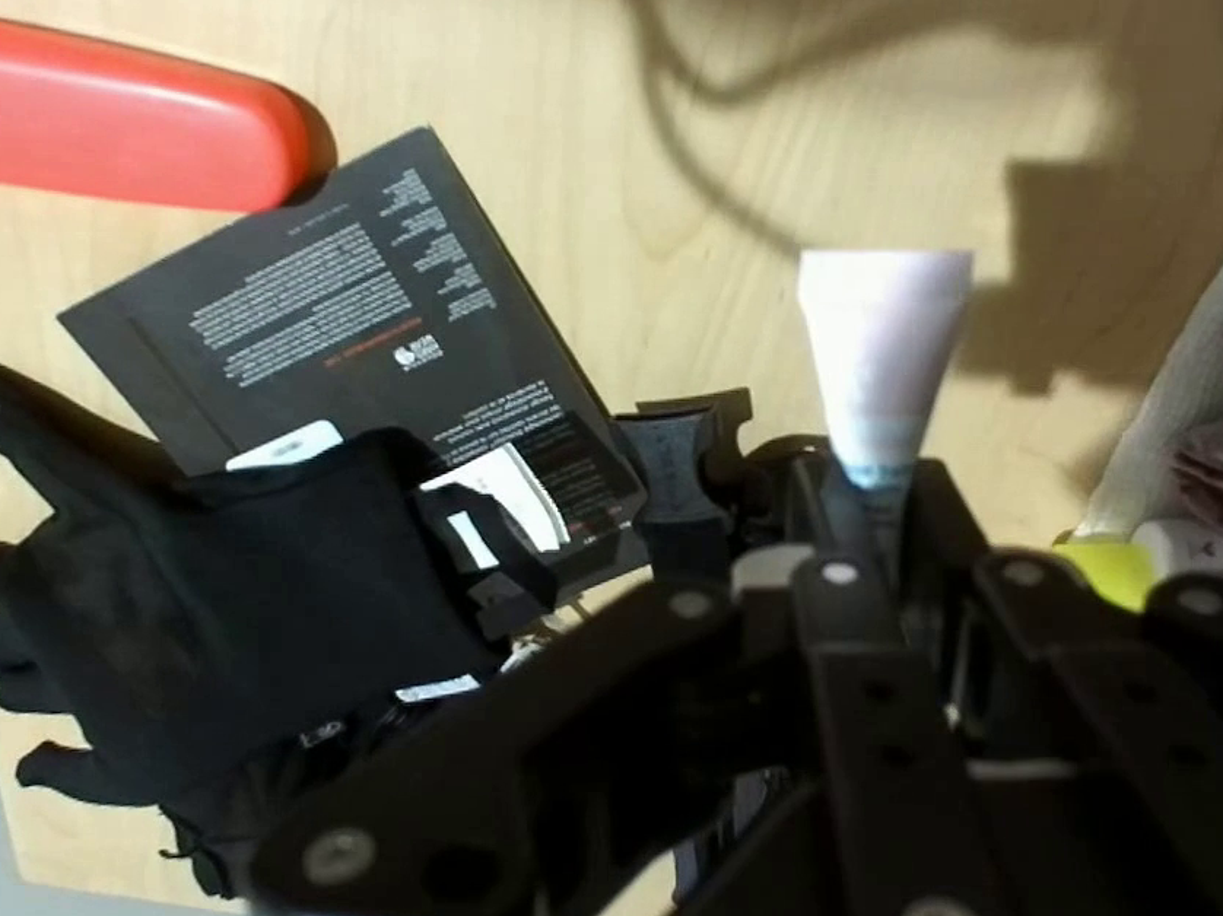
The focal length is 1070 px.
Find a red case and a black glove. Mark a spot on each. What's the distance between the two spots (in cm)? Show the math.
Red case: at (79, 111), depth ≈ 27.3 cm
Black glove: at (285, 620), depth ≈ 33.7 cm
Difference in the image plane ≈ 14.4 cm
Depth difference = 33.7 - 27.3 = 6.4 cm
Distance = √(difference in the image plane² + depth difference²) = √(14.4² + 6.4²) = 15.8 cm
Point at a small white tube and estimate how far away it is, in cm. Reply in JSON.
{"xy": [882, 343], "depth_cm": 15.8}
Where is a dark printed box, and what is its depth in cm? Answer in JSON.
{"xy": [372, 343], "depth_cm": 31.9}
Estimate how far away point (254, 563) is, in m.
0.334
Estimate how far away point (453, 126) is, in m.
0.289
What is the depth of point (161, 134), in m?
0.275
